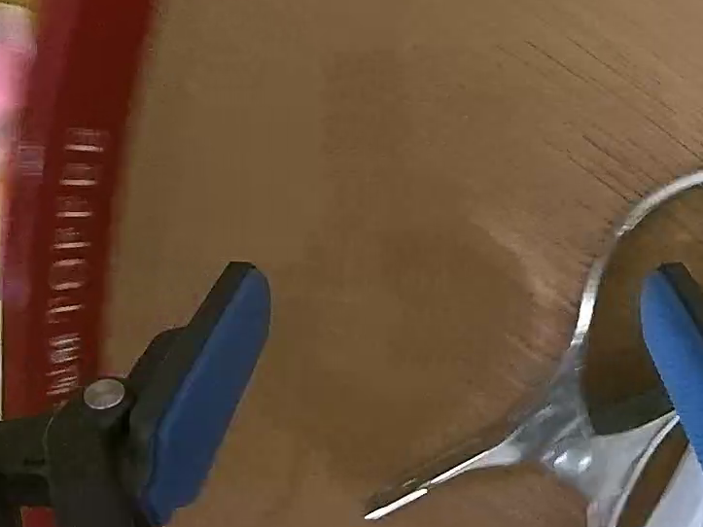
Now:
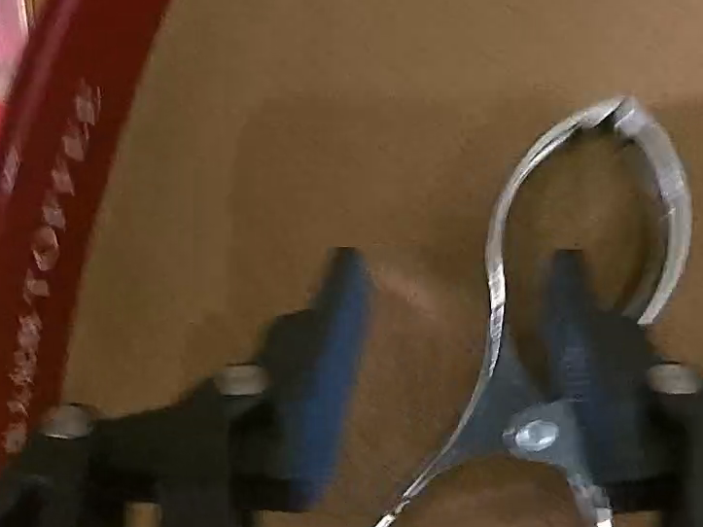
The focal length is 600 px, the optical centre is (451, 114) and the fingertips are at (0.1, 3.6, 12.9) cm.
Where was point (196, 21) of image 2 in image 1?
[190, 42]
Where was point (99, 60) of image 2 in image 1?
[92, 98]
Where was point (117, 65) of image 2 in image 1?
[110, 100]
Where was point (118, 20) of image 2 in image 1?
[105, 58]
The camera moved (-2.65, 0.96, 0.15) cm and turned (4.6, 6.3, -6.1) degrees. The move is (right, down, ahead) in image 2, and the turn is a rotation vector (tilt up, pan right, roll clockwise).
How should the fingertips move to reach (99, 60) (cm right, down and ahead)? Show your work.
Match in image 1: (92, 98)
Lens distortion: too large to triangulate
Estimated depth ≈ 13.5 cm
Right of the camera ≈ -9.1 cm
Down from the camera ≈ -1.4 cm
From the fingertips = (right, down, depth) − fingertips = (-9.1, -1.4, 13.5) − (0.1, 3.6, 12.9) = (-9.2, -5.0, 0.6) cm
Between the fingers? no
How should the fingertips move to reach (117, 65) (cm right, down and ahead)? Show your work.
Match in image 1: (110, 100)
Lens distortion: too large to triangulate
Estimated depth ≈ 14.3 cm
Right of the camera ≈ -9.0 cm
Down from the camera ≈ -1.3 cm
From the fingertips = (right, down, depth) − fingertips = (-9.0, -1.3, 14.3) − (0.1, 3.6, 12.9) = (-9.1, -4.9, 1.4) cm
Between the fingers? no
